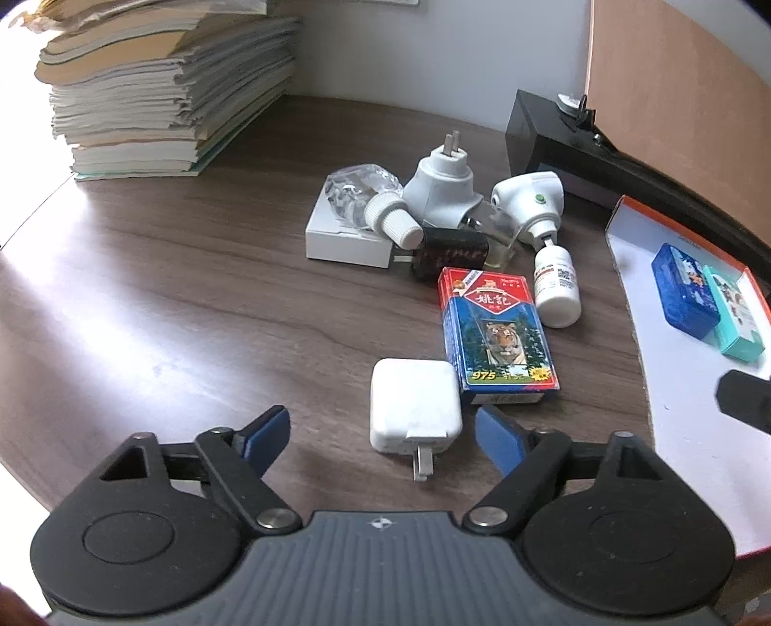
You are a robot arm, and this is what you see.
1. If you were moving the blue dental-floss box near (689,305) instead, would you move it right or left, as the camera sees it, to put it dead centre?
left
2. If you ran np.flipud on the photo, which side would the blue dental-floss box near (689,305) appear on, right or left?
right
